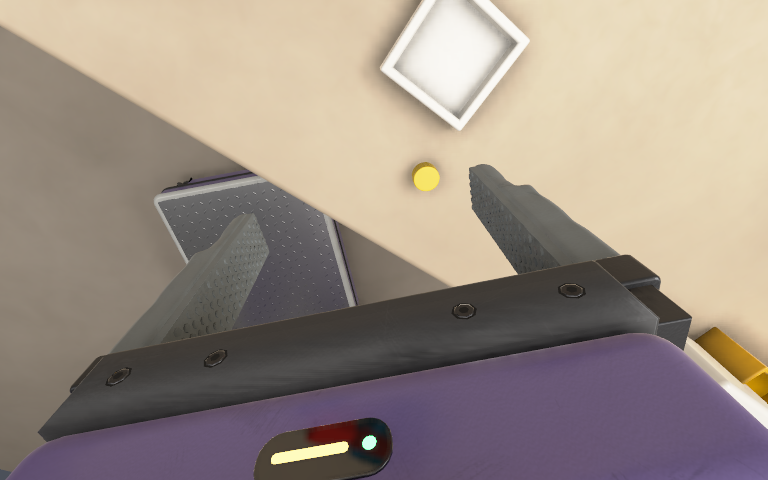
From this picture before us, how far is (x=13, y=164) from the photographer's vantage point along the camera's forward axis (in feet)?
3.873

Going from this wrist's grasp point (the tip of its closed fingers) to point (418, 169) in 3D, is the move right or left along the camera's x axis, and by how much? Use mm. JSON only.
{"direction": "right", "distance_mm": 51}

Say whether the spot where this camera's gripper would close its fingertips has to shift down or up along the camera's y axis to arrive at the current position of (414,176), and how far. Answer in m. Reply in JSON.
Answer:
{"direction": "up", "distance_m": 0.061}

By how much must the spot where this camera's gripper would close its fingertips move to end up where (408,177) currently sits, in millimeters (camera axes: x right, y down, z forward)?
(41, -63, 259)

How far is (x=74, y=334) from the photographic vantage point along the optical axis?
5.065 feet

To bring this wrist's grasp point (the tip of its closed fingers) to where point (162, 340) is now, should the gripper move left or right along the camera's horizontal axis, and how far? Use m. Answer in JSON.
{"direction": "left", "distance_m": 0.053}

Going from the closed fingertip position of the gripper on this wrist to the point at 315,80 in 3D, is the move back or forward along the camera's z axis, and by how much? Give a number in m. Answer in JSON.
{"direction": "forward", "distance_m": 0.199}

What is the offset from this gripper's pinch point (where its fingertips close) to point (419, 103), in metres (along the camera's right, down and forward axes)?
(0.050, -0.140, 0.217)

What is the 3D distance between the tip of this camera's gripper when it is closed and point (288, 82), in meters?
0.269

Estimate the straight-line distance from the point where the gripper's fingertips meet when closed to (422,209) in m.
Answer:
0.289

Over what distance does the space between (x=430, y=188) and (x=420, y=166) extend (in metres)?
0.029

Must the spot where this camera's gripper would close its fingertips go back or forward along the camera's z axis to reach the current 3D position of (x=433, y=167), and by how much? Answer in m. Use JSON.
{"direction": "forward", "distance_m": 0.238}

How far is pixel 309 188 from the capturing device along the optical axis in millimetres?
443

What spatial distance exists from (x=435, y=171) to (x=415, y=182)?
0.027m

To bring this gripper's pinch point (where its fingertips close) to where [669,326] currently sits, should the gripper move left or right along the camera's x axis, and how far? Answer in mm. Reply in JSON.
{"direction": "right", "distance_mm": 67}

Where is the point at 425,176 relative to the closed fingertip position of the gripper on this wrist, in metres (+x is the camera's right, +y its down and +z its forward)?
(0.060, -0.061, 0.240)

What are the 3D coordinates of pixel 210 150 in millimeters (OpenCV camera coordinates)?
(-586, -302, 1195)

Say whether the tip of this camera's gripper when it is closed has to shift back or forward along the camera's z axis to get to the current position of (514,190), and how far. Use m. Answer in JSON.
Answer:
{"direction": "back", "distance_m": 0.046}

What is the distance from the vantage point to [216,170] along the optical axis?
4.035 feet
